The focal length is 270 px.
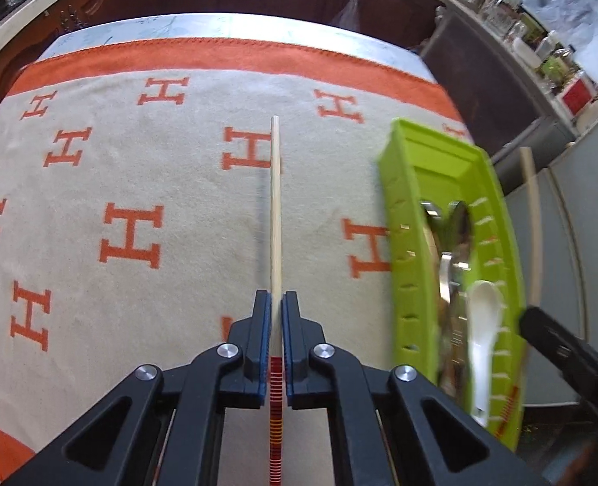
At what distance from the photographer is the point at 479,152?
211 millimetres

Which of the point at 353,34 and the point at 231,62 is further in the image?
the point at 353,34

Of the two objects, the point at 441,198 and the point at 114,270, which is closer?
the point at 114,270

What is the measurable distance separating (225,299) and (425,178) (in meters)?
0.21

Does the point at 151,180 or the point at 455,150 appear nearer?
the point at 151,180

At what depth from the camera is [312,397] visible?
7.1 cm

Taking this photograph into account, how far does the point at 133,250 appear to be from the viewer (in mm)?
151

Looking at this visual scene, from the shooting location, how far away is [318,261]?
180 mm

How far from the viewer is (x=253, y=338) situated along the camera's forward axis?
0.285 feet

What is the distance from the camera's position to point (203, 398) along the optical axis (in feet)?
0.19

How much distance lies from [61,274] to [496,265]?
1.142ft

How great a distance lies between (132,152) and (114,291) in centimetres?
11.0

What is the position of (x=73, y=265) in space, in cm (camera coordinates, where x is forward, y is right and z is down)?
(13.5, -15.5, 1.9)

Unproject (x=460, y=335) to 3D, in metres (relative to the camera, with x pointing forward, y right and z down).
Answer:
(0.173, 0.128, 0.074)

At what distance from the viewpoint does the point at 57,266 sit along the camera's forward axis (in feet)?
0.43

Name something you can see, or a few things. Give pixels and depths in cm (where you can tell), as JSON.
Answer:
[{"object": "wooden chopstick", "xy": [274, 214]}, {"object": "H-patterned blanket", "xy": [133, 179], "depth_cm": 16.6}]

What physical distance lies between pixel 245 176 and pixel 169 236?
7.0 centimetres

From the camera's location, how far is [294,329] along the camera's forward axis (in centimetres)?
9.5
